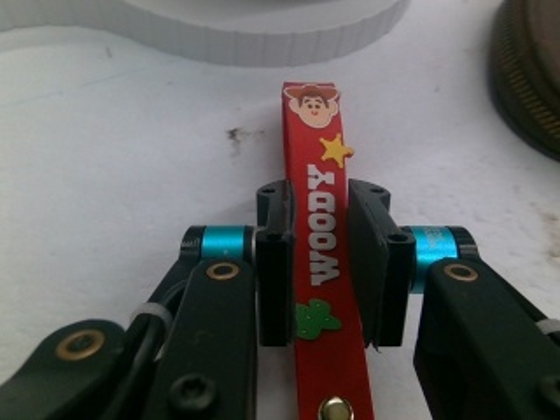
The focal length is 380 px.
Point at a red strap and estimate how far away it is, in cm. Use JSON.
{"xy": [329, 342], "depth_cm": 8.6}
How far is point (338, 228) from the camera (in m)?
0.09
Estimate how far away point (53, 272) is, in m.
0.10
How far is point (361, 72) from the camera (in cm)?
15.2
